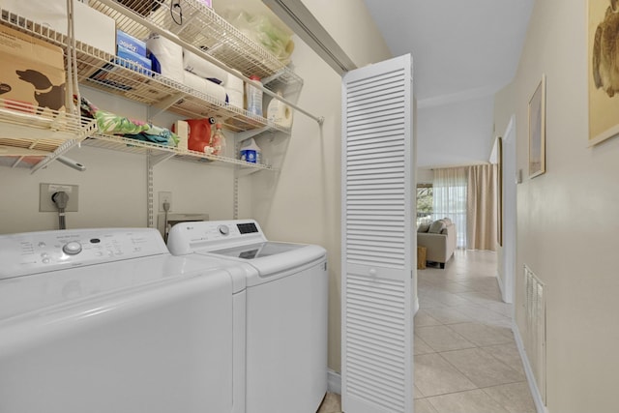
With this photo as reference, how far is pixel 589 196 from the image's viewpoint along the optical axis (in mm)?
1025

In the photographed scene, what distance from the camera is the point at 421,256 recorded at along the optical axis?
536 cm

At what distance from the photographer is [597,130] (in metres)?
0.94

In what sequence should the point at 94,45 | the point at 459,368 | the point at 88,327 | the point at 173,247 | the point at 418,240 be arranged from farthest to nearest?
1. the point at 418,240
2. the point at 459,368
3. the point at 173,247
4. the point at 94,45
5. the point at 88,327

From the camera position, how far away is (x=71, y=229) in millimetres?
1174

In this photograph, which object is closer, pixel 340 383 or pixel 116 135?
pixel 116 135

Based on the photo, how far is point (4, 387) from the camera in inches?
20.6

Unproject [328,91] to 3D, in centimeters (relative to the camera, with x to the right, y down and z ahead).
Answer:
(12, -76, 190)

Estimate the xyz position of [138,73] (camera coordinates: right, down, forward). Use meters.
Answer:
(-0.71, -0.55, 1.19)

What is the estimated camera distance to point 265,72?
193 cm

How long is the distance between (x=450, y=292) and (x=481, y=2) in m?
3.29

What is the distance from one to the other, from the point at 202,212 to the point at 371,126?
3.86 feet

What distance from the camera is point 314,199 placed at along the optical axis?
6.37 feet

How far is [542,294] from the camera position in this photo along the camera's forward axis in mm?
1643

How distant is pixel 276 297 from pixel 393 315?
26.0 inches

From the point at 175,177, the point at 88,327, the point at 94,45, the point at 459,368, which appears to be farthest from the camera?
the point at 459,368

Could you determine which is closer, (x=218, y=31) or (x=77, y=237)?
(x=77, y=237)

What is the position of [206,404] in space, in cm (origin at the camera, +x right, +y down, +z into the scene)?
(-33, 63, 91)

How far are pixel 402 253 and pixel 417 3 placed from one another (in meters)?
1.73

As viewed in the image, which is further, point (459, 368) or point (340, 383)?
point (459, 368)

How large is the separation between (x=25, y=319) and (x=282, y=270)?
2.69 ft

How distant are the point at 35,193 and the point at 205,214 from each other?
83 centimetres

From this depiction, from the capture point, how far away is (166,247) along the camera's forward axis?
1.38m
